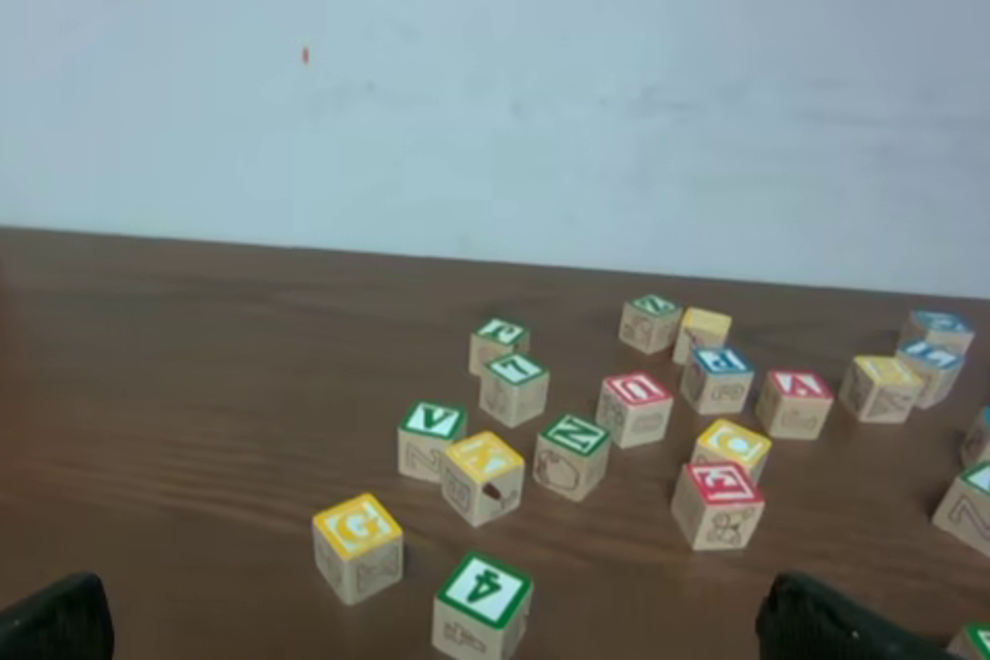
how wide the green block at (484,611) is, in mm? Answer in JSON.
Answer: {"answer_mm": 39}
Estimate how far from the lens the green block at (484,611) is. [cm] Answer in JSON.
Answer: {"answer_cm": 25.6}
